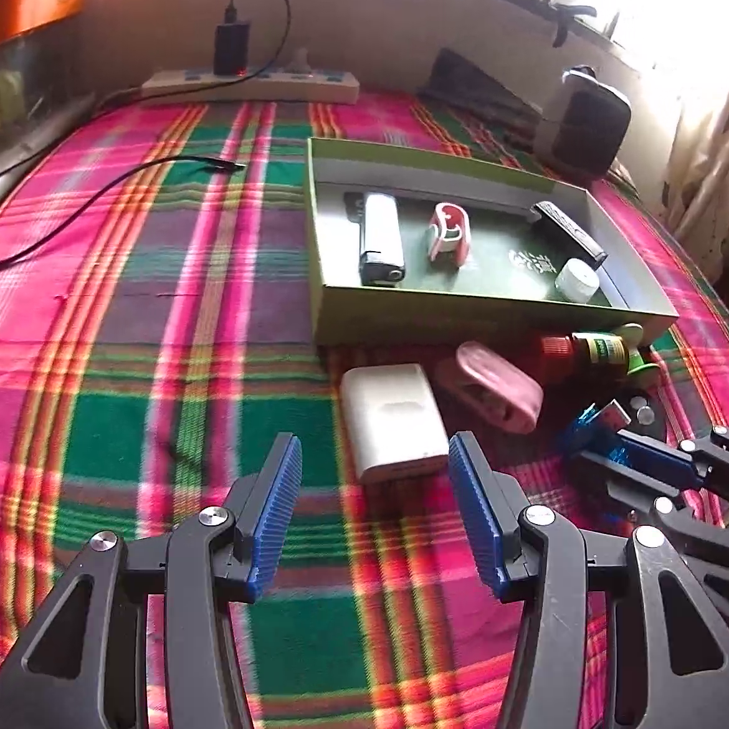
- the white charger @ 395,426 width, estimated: 3.3 cm
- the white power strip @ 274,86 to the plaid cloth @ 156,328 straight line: 33.7 cm
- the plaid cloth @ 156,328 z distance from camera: 15.6 cm
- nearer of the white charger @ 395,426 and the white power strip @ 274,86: the white charger
